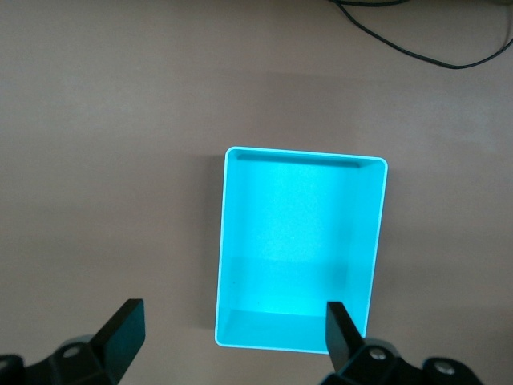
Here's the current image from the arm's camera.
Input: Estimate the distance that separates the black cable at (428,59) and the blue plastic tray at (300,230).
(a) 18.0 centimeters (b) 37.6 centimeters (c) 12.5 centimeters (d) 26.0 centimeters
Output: b
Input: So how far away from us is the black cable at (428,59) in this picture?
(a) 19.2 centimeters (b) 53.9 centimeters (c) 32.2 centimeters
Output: b
